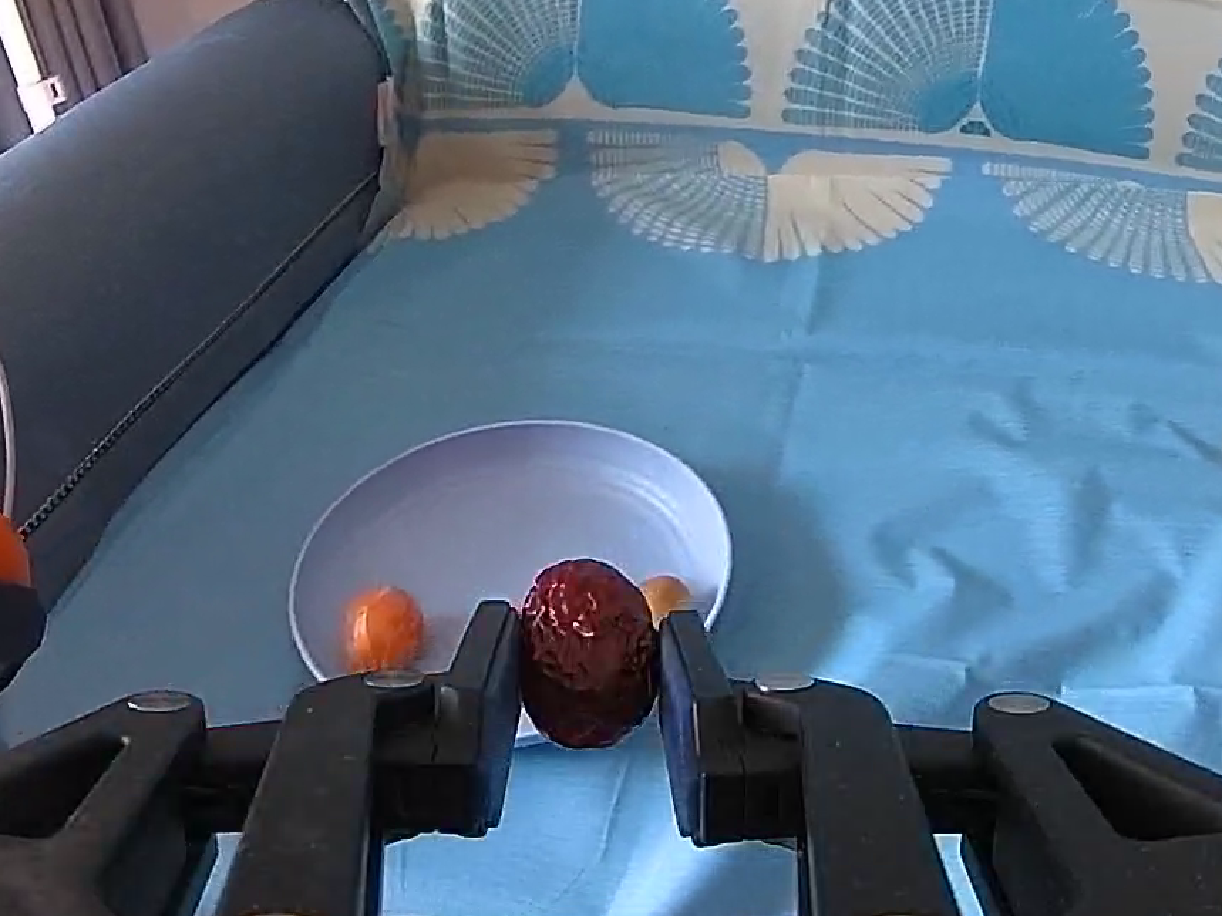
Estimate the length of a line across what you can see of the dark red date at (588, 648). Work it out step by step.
Actual span ≈ 2.4 cm
Endpoints: (588, 559), (588, 748)
Apparent span = 748 − 559 = 189 px
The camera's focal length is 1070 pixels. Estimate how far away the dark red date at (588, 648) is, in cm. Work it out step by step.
Depth = focal length × actual span / apparent span = 1070 × 2.4 / 189 = 13.6 cm
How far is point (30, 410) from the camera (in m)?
0.49
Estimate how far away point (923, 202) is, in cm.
70.3
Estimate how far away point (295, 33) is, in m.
0.77
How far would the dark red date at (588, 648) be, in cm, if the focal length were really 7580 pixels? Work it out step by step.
Depth = focal length × actual span / apparent span = 7580 × 2.4 / 189 = 96.3 cm
